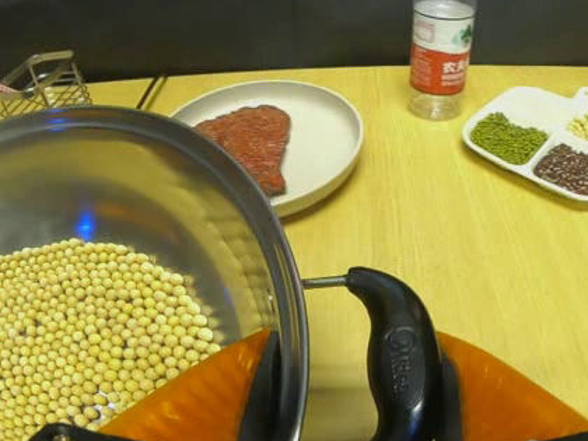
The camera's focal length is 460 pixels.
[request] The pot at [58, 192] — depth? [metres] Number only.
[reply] 0.232
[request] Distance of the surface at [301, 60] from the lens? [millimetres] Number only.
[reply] 551
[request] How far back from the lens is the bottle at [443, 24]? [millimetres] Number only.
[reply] 360
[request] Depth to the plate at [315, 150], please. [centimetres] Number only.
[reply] 42.2
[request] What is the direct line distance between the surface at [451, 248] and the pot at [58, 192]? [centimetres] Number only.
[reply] 27.5
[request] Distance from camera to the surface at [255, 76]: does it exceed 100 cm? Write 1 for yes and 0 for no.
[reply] 0
